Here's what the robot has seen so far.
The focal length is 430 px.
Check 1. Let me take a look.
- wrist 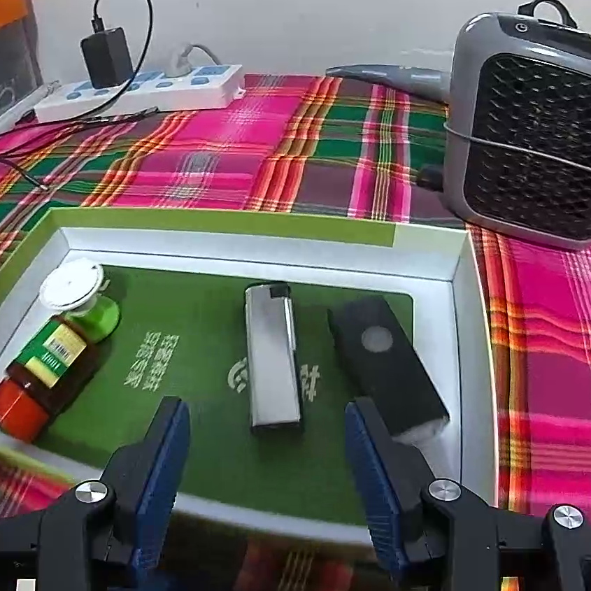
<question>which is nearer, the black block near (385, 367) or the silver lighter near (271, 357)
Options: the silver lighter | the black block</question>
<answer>the black block</answer>
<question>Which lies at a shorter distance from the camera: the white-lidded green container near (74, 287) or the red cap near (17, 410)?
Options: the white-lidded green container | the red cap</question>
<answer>the red cap</answer>
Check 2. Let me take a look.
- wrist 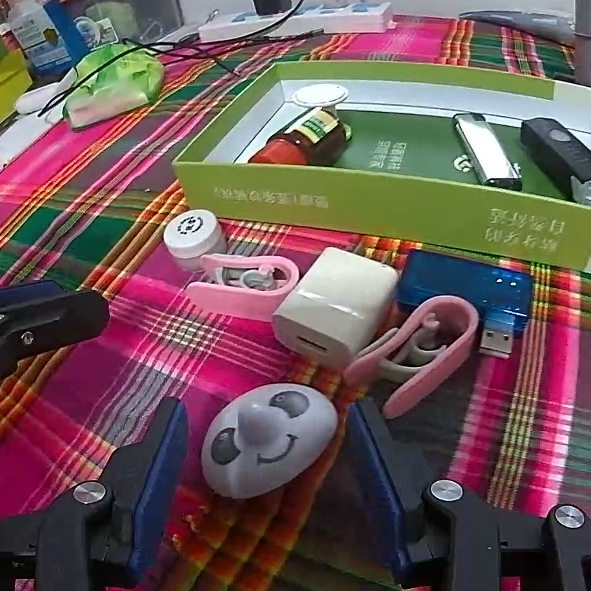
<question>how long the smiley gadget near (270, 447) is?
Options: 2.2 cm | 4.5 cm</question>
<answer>4.5 cm</answer>
